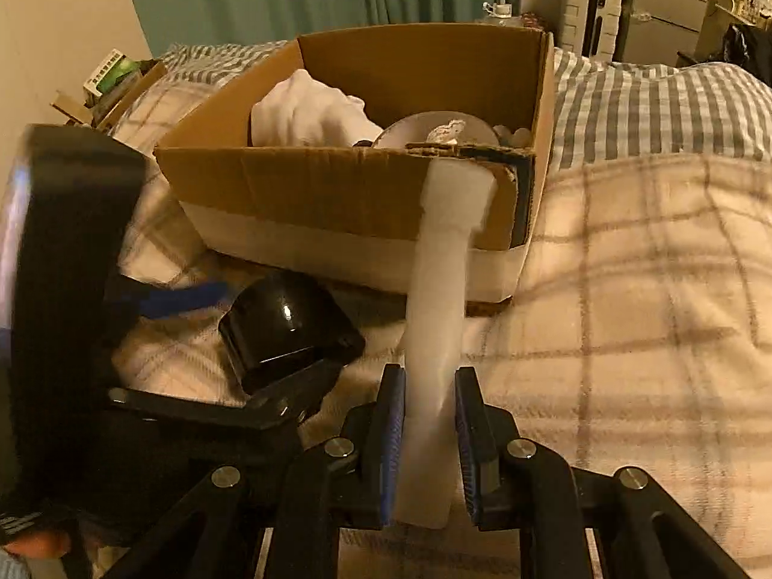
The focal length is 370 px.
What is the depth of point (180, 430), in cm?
9.4
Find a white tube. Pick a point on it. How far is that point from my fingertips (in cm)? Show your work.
Where the fingertips would meet: pixel (431, 383), depth ≈ 12.9 cm
White tube: pixel (438, 292), depth ≈ 12.9 cm
Ahead = object depth − fingertip depth = 12.9 − 12.9 = 0.0 cm
Right of the fingertips ≈ 0.2 cm
Down from the fingertips ≈ -3.2 cm
Distance = √(ahead² + right² + down²) = √(0.0² + 0.2² + (-3.2)²) = 3.2 cm
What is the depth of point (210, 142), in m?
0.213
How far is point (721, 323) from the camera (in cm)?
13.0
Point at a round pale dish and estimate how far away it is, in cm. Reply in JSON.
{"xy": [434, 130], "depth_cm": 21.0}
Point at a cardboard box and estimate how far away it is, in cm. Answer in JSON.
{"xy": [368, 189], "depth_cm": 14.6}
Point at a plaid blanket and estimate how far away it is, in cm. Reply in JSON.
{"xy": [670, 310], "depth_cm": 14.6}
